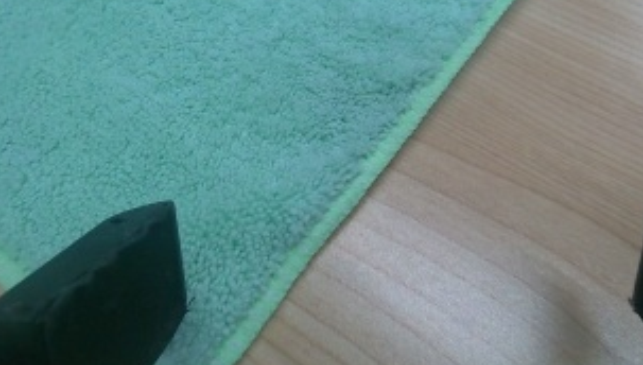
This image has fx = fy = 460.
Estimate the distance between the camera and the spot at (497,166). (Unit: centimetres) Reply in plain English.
Close to 12.5 cm.
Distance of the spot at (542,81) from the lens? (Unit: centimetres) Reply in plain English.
13.6 cm from the camera.
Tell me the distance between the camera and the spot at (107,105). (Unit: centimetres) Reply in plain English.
Roughly 15.0 cm from the viewpoint.
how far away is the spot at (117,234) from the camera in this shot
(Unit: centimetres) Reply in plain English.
The depth is 7.5 cm.
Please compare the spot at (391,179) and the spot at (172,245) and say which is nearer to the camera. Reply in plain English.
The spot at (172,245), I think.
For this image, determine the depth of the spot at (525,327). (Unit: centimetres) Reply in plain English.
Roughly 10.5 cm.
